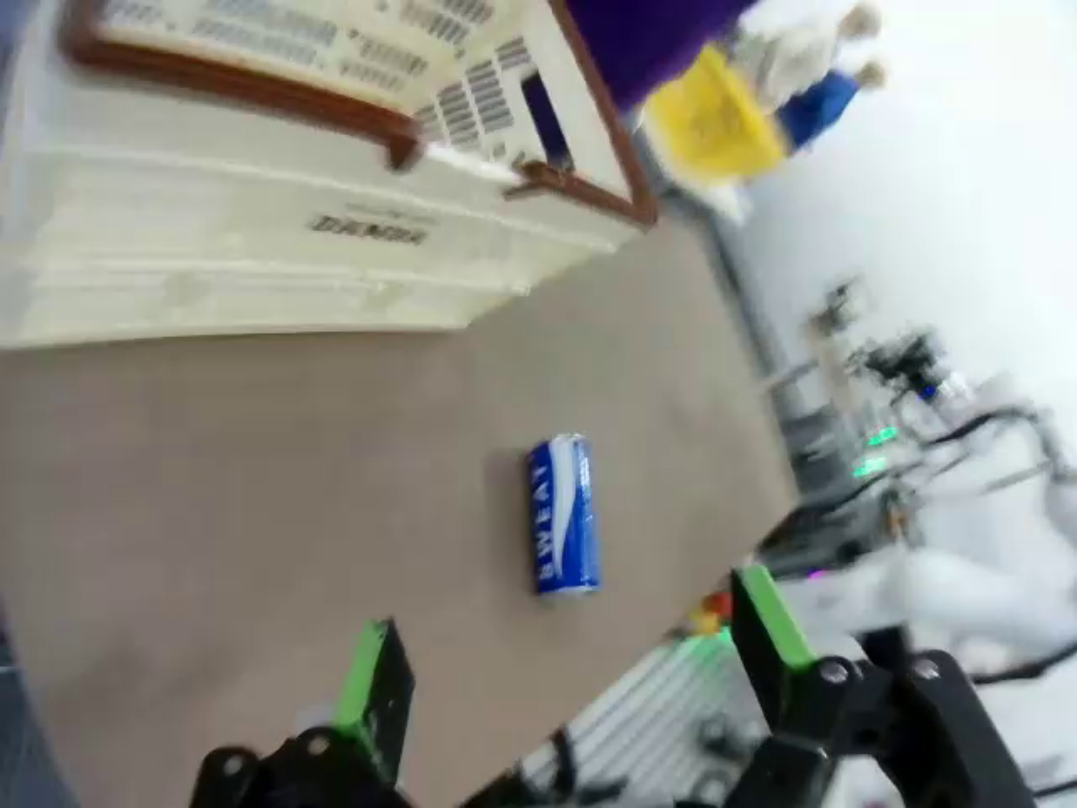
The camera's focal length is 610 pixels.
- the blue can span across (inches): 2.0
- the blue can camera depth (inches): 19.6
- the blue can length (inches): 5.0
